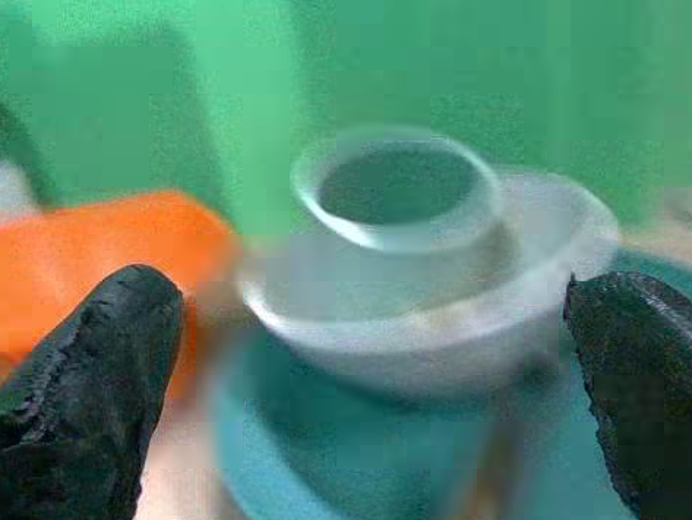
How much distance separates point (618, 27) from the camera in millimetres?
341

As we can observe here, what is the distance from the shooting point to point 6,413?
0.061 metres

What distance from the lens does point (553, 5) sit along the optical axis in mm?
346

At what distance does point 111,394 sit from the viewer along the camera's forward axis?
73 millimetres

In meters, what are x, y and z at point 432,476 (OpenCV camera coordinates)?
(0.032, 0.080, 0.222)

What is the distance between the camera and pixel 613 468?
0.287ft

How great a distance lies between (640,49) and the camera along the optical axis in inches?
13.47

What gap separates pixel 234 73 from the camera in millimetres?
417

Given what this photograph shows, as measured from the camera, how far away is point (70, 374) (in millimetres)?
67

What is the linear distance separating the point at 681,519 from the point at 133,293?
3.02 inches

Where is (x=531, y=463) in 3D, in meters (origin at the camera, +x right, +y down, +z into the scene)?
(0.067, 0.073, 0.217)

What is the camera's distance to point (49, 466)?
62 millimetres

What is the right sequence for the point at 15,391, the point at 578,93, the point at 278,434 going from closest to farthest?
the point at 15,391
the point at 278,434
the point at 578,93

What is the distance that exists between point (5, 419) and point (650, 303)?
0.256 feet

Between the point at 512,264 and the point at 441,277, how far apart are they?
0.121ft

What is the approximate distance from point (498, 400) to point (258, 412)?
0.325 feet

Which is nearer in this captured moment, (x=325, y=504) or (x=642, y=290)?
(x=642, y=290)

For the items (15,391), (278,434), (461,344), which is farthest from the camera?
(278,434)

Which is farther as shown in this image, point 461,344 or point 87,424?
point 461,344

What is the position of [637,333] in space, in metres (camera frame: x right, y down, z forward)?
(0.039, 0.010, 0.080)

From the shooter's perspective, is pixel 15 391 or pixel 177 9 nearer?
pixel 15 391

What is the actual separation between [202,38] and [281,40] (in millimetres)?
59

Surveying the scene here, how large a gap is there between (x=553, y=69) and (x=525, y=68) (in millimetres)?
16
